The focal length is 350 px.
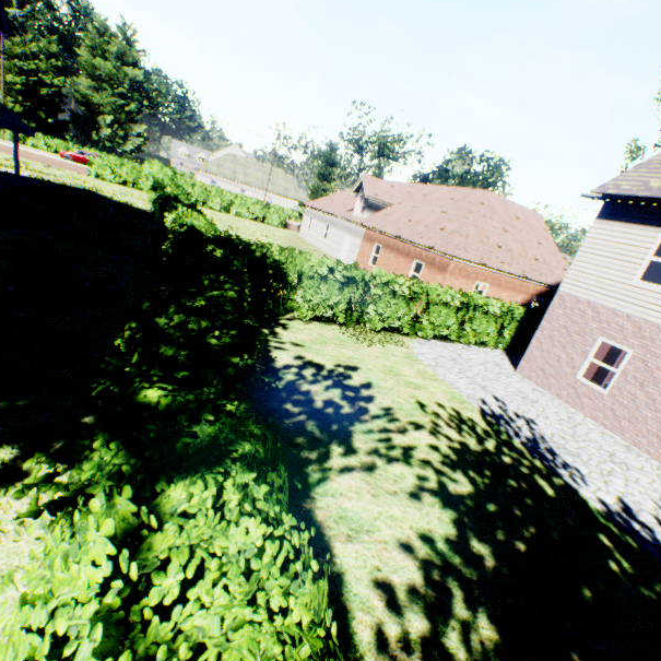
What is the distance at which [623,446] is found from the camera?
10.2 m

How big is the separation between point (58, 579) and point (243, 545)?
78cm

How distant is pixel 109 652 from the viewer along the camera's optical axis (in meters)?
1.42

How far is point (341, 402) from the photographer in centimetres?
783

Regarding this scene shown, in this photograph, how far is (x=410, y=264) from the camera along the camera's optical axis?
69.2ft

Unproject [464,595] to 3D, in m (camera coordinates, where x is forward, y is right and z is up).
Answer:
(4.28, 1.66, -3.29)

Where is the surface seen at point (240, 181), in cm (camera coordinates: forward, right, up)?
(6179, -1576, 2610)

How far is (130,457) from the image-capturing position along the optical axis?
2.21m

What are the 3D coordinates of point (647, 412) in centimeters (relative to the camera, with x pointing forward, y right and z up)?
(1017, 932, -241)

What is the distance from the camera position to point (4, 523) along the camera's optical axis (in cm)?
359

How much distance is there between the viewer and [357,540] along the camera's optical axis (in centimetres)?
460

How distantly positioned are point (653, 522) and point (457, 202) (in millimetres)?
20556

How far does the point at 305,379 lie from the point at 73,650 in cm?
701

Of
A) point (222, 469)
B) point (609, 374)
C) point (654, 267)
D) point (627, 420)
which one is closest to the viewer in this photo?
point (222, 469)

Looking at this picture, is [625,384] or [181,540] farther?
[625,384]

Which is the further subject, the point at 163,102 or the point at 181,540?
the point at 163,102

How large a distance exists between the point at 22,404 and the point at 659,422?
14789 millimetres

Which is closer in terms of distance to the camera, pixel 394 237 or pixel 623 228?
pixel 623 228

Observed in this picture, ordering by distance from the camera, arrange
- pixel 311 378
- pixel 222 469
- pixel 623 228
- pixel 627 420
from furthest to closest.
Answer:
1. pixel 623 228
2. pixel 627 420
3. pixel 311 378
4. pixel 222 469

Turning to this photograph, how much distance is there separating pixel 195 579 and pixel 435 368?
9564 mm

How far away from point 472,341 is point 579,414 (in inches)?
195

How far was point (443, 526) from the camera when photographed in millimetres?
5257

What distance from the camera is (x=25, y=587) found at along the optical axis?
3.15 metres
